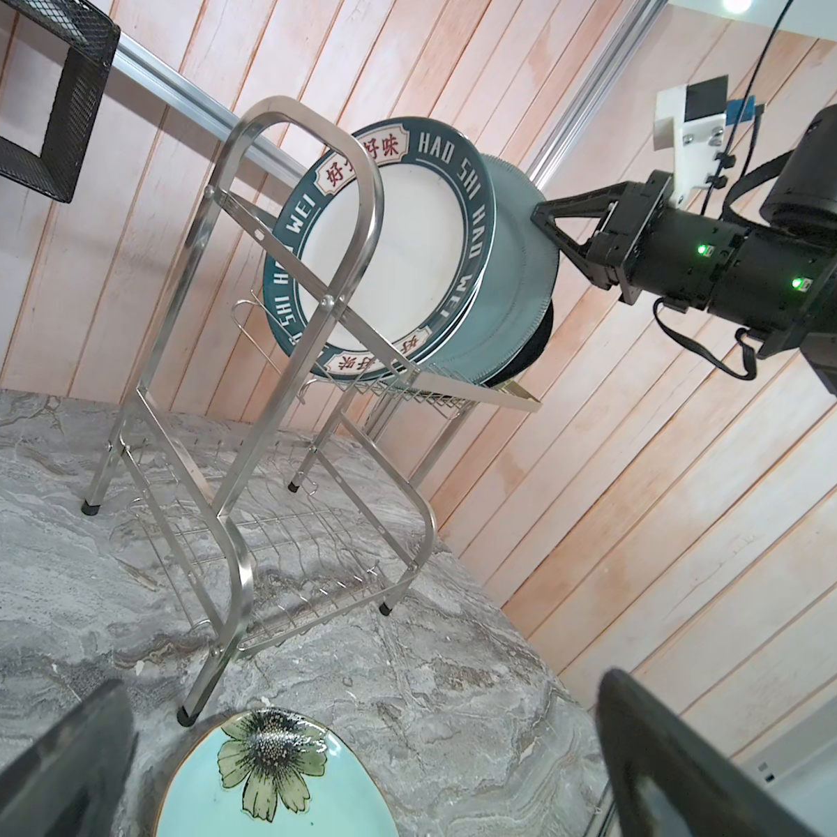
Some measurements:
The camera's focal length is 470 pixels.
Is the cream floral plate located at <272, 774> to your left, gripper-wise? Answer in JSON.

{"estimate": true}

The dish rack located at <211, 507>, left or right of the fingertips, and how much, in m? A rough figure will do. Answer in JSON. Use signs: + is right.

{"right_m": -0.12}

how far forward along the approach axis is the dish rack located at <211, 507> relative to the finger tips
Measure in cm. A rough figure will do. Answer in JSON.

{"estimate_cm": 23}

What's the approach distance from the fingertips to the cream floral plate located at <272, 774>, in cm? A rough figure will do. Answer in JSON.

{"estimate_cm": 15}

